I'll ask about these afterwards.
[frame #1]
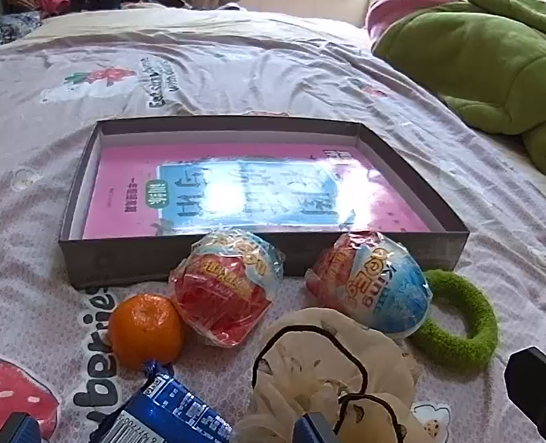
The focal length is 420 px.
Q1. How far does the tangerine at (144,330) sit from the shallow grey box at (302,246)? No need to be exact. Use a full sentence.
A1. Going straight from the shallow grey box at (302,246) to the tangerine at (144,330) covers 12 cm.

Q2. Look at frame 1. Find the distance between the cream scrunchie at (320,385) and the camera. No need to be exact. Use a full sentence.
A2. Looking through the camera, the cream scrunchie at (320,385) is about 16 cm away.

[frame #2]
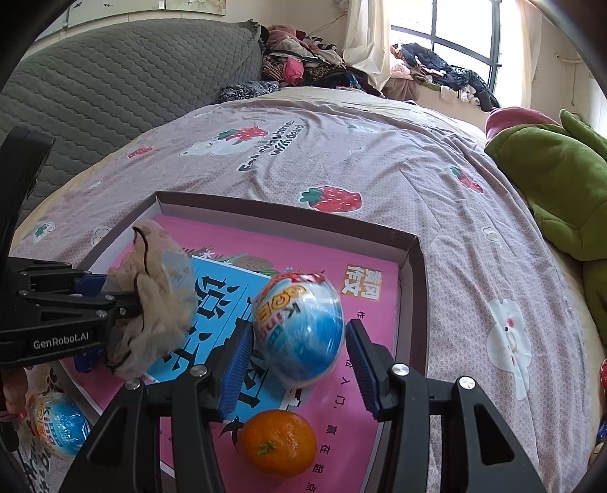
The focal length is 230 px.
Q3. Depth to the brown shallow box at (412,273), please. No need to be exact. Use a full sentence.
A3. In camera coordinates, the brown shallow box at (412,273) has a depth of 17 cm.

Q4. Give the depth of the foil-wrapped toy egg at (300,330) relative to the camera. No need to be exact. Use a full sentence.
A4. The foil-wrapped toy egg at (300,330) lies at roughly 10 cm from the camera.

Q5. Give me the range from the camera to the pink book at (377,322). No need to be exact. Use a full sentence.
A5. The distance from the camera to the pink book at (377,322) is 16 cm.

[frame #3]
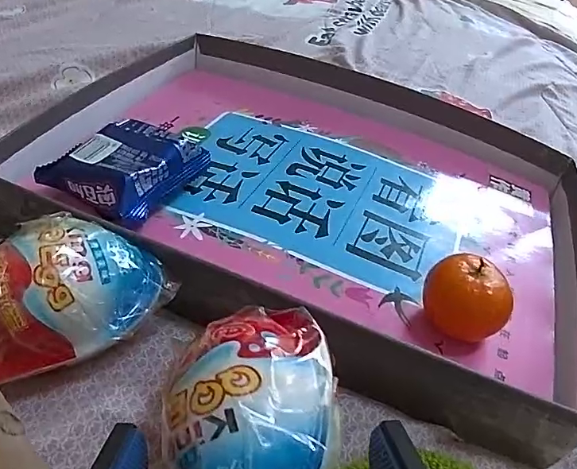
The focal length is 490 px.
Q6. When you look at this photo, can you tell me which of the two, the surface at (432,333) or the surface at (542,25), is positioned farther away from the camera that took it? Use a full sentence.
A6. Checking the surface at (432,333) against the surface at (542,25), the farther from the camera turns out to be the surface at (542,25).

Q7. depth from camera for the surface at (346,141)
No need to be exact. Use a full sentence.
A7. From the viewpoint of this photo, the surface at (346,141) is 31 cm away.

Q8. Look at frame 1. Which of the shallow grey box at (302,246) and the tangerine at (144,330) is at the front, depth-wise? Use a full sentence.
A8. When the shallow grey box at (302,246) and the tangerine at (144,330) are compared by distance to the camera, the closer is the tangerine.

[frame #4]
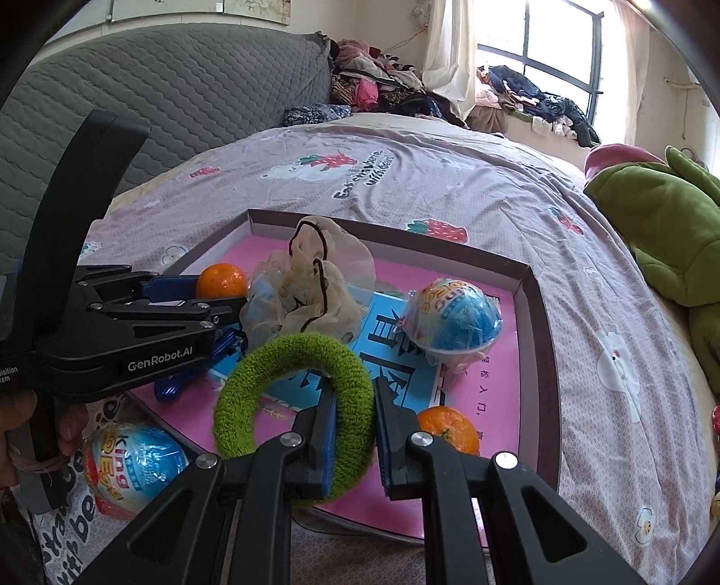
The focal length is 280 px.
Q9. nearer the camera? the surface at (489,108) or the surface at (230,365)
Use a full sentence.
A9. For the surface at (489,108) versus the surface at (230,365), closer to the camera is the surface at (230,365).

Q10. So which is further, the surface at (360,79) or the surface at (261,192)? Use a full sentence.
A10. Between the surface at (360,79) and the surface at (261,192), the greater distance from the camera belongs to the surface at (360,79).

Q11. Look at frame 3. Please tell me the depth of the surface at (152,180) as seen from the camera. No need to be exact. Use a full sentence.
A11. The camera sees the surface at (152,180) at a depth of 22 cm.

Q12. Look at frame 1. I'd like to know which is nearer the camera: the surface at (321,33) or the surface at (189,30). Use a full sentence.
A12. The nearer to the camera, of the surface at (321,33) and the surface at (189,30), is the surface at (189,30).

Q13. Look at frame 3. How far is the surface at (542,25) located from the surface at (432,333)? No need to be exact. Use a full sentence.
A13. The estimated distance from the surface at (432,333) to the surface at (542,25) is 72 cm.

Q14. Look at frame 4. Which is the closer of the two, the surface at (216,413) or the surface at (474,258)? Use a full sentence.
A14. Of the surface at (474,258) and the surface at (216,413), the one nearer the lens is the surface at (216,413).

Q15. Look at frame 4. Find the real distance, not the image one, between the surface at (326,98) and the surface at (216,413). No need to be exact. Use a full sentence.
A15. The estimated distance from the surface at (216,413) to the surface at (326,98) is 176 cm.

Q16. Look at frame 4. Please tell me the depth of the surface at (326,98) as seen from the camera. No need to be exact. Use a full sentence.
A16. In camera coordinates, the surface at (326,98) has a depth of 126 cm.

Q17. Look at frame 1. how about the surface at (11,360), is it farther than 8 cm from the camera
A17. yes

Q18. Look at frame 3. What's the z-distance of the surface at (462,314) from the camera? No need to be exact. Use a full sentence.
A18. The surface at (462,314) is at a depth of 18 cm.

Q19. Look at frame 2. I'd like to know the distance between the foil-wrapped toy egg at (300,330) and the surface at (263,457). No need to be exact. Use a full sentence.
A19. The actual distance between the foil-wrapped toy egg at (300,330) and the surface at (263,457) is close to 6 cm.

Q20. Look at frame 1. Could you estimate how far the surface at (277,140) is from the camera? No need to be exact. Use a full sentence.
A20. The surface at (277,140) lies at roughly 47 cm from the camera.

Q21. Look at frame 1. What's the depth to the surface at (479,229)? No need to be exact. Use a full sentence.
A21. The depth of the surface at (479,229) is 38 cm.

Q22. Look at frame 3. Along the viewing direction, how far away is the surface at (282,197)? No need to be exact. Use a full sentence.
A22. The camera is separated from the surface at (282,197) by 26 cm.

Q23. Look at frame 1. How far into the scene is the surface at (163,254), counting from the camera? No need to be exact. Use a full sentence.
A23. Looking through the camera, the surface at (163,254) is about 25 cm away.

